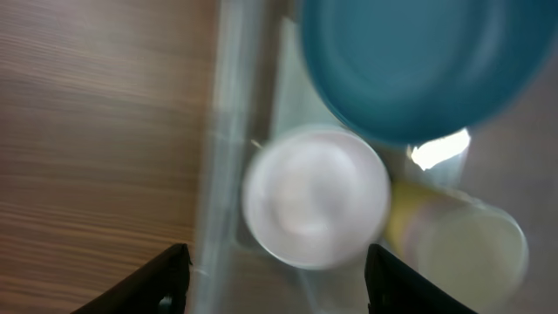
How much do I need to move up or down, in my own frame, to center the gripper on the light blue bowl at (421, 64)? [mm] 35 up
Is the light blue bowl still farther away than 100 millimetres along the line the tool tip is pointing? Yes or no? Yes
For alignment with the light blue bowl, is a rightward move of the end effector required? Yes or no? Yes
